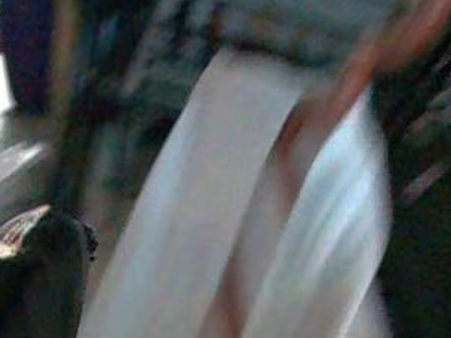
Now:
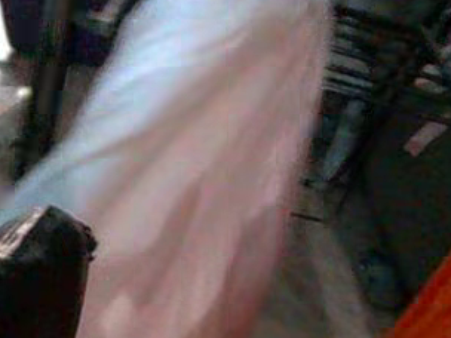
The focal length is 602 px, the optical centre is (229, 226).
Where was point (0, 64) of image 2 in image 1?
[1, 122]
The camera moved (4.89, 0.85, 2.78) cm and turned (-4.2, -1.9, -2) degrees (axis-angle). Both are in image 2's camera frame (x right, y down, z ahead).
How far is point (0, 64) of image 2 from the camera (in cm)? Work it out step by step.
Match in image 1: (1, 122)
Lens distortion: small
With the camera's turn undone = (1, 122) rotated by (4.2, 1.9, 2) degrees = (25, 70)
Parallax in x = 25 - 0 = 25 px
Pixels from centre = 25 - 229 = -204 px
Depth = (focal length · move right - pixels from centre · move ahead) / parallax = (602 · 4.89 - (-204) · 2.78) / 25 = (2943.78 - (-567.12)) / 25 = 3510.9 / 25 = 140.4 cm
